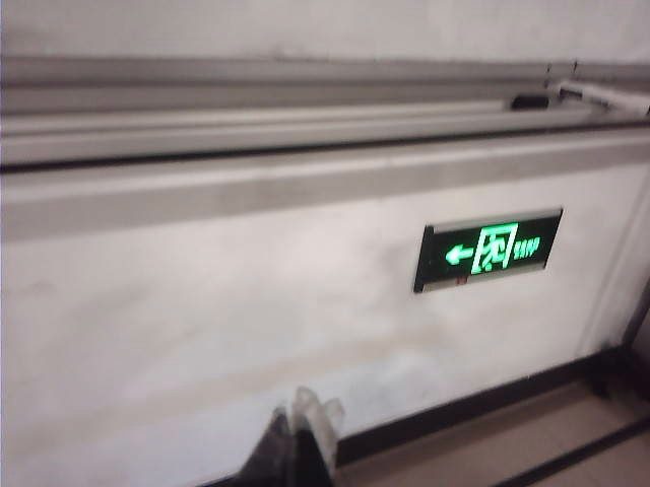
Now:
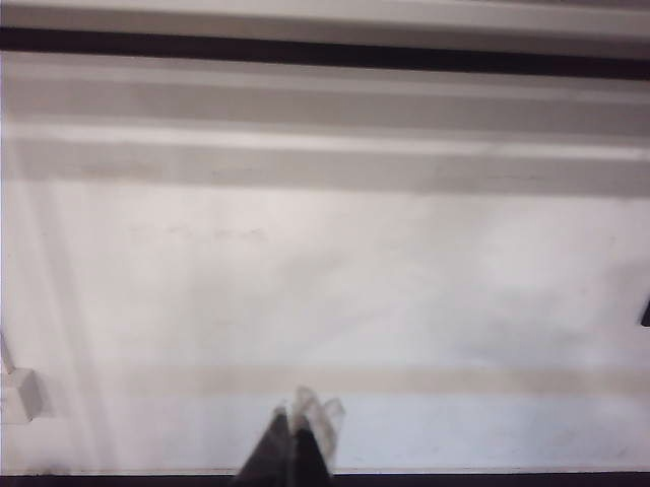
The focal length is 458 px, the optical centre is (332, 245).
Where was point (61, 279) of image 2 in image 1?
out of view
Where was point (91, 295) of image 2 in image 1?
out of view
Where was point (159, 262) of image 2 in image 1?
out of view
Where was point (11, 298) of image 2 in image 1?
out of view
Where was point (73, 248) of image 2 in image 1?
out of view
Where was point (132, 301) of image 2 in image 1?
out of view
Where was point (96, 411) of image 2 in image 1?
out of view
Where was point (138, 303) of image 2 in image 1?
out of view
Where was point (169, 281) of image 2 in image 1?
out of view
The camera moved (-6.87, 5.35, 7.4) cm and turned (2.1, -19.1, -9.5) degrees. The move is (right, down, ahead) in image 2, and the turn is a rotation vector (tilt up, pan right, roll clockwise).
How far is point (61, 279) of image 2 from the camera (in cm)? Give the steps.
In image 1: out of view, so can't triangulate
Depth by eye ≈ 51.0 cm
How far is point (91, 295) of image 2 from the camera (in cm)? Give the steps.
In image 1: out of view, so can't triangulate
Depth by eye ≈ 52.1 cm
